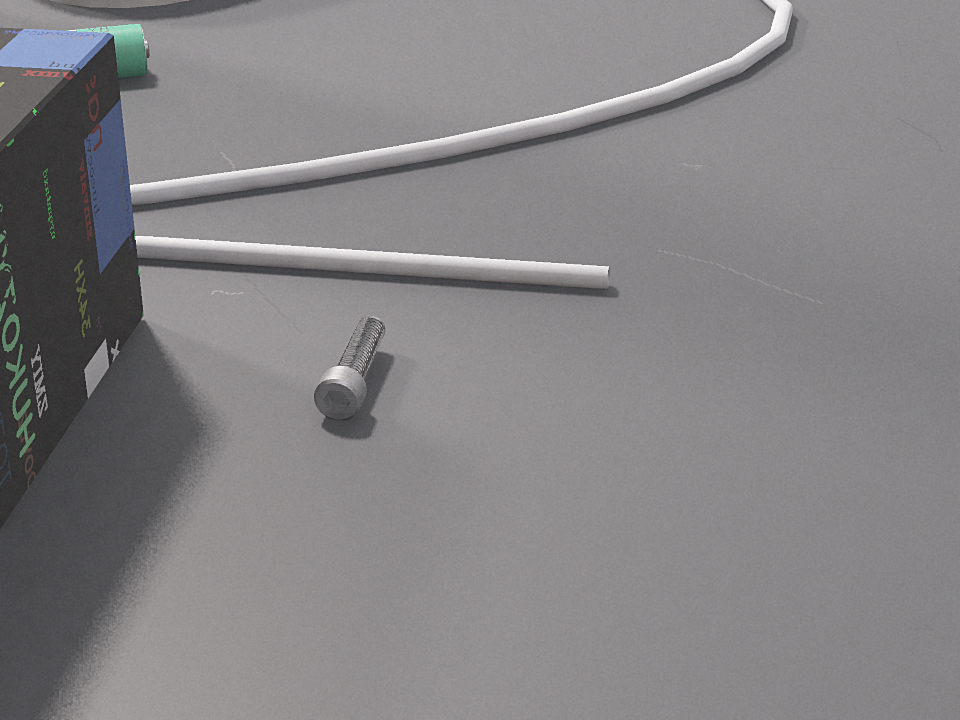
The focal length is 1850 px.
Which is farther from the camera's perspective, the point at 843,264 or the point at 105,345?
the point at 843,264

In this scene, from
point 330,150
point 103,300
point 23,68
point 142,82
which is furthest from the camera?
point 142,82

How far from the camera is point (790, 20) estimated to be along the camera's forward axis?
1.820 ft

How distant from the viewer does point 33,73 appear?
343mm

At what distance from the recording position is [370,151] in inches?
18.14

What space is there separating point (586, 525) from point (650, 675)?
0.139ft

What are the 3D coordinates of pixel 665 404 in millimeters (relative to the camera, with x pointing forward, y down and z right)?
(362, 9, 36)

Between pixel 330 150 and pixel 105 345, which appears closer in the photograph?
pixel 105 345

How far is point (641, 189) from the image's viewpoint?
0.452m

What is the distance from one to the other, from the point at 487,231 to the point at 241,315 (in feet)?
0.220

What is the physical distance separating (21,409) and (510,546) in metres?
0.091

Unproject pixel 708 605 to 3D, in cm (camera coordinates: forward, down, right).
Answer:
(30.5, 4.0, 3.8)

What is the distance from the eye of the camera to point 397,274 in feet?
1.346

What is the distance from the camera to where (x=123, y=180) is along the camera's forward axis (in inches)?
14.77

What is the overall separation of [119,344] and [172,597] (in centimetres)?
8.7

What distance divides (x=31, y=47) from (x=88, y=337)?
5.7cm

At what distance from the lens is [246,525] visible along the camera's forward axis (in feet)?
1.070

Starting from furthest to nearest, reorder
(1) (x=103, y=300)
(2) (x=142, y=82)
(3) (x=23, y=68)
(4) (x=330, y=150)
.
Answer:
(2) (x=142, y=82) → (4) (x=330, y=150) → (1) (x=103, y=300) → (3) (x=23, y=68)

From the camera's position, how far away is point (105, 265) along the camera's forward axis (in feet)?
1.208

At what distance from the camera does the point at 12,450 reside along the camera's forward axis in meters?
0.327

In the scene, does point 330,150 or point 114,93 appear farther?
point 330,150

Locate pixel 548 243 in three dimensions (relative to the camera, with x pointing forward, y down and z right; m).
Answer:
(0.426, -0.027, 0.016)

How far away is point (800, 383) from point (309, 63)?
217mm
